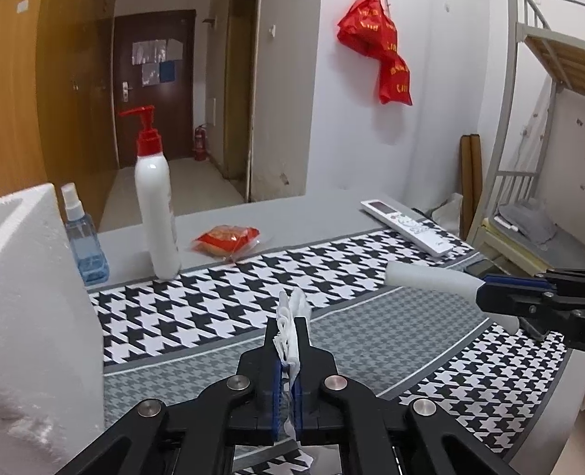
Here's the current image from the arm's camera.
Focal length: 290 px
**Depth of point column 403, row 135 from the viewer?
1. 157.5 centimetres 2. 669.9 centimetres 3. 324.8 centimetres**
1. 157.5 centimetres

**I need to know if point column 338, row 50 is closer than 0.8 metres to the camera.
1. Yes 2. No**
2. No

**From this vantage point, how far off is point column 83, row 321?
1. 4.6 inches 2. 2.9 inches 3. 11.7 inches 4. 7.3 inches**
4. 7.3 inches

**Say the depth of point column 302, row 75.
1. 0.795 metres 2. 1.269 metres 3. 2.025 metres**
2. 1.269 metres

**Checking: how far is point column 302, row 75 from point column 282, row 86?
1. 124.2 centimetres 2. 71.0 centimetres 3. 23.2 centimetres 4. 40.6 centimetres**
3. 23.2 centimetres

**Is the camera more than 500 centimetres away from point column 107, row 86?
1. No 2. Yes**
1. No

